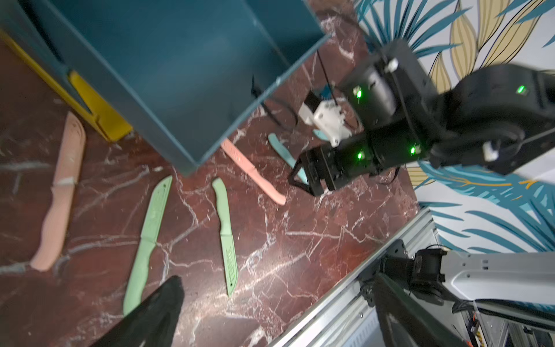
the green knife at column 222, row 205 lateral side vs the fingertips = left
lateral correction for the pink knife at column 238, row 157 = left
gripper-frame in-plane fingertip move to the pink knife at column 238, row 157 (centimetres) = left 6.9 / down 4.5
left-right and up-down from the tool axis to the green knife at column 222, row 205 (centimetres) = left 8.7 / down 9.7
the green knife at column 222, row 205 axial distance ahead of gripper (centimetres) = 19.5
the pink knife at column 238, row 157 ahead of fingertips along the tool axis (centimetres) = 25.8
